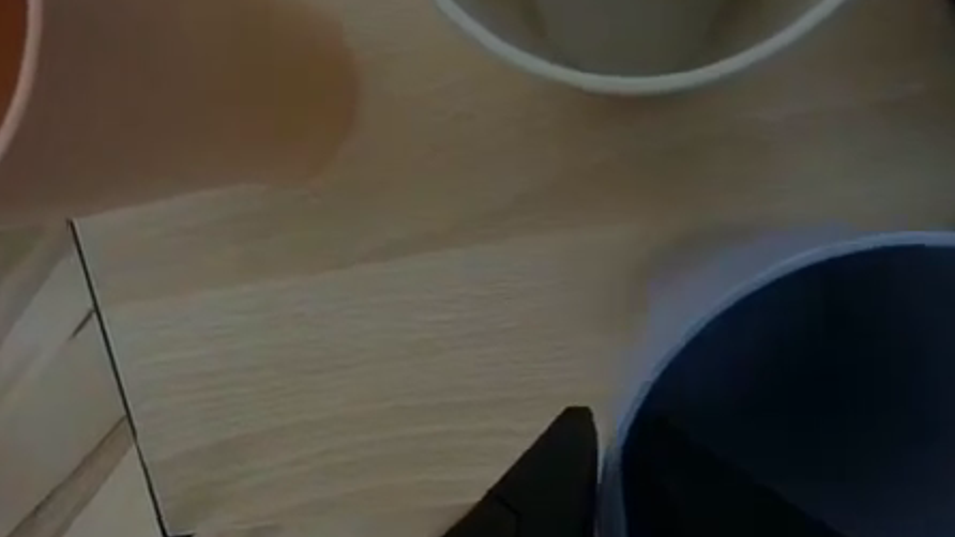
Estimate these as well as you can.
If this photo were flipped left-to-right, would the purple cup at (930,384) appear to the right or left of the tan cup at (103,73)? left
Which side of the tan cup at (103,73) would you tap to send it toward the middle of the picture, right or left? left
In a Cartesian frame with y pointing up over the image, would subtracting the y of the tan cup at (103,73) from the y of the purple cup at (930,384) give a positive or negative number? negative
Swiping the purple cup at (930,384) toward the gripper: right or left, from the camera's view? left
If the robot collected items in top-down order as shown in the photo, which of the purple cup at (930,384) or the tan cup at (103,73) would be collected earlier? the tan cup
